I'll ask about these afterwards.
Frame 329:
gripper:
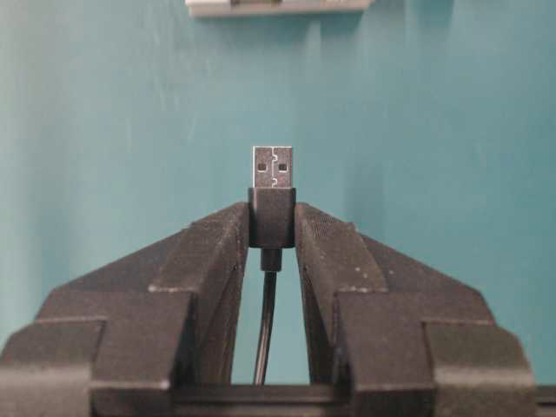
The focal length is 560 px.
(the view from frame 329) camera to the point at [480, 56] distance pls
208 millimetres

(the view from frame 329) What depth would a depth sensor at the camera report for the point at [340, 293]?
83 millimetres

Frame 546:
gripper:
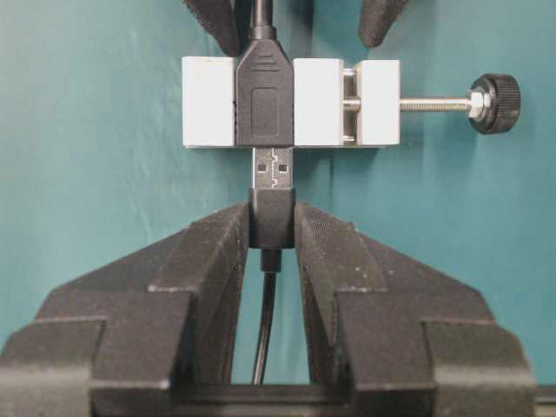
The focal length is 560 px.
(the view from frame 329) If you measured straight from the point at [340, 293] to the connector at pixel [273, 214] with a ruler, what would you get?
82 millimetres

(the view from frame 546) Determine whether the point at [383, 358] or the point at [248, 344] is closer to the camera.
the point at [383, 358]

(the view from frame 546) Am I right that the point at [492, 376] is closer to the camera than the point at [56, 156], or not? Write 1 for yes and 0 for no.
1

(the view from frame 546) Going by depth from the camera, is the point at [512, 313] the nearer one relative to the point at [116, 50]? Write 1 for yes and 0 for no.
0

